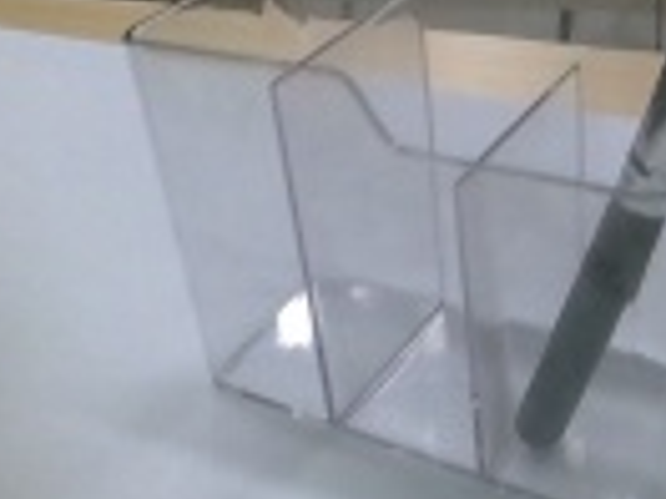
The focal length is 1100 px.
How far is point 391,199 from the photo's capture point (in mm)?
219

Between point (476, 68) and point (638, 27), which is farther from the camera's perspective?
point (476, 68)

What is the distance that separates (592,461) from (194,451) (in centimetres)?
10.0

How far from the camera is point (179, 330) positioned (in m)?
0.32

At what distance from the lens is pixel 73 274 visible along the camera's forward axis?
0.35 meters

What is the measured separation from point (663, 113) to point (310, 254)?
83mm

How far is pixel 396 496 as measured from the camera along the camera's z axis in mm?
251

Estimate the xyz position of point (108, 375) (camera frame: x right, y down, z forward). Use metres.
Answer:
(-0.062, 0.035, 0.303)

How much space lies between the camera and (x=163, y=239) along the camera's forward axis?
0.36 metres

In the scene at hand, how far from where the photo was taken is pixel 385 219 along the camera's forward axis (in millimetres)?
222

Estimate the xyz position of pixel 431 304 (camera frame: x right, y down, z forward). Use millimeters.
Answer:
(20, 12, 228)

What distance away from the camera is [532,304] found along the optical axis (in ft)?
0.69

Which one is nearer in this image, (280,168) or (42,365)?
(280,168)

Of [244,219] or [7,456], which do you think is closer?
[244,219]

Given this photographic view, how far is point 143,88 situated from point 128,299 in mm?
104

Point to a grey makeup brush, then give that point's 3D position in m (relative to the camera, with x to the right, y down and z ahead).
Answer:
[663,158], at (0.060, -0.016, 0.198)

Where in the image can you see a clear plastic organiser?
(461,234)

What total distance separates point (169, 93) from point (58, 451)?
101 millimetres

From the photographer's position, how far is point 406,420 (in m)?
0.25
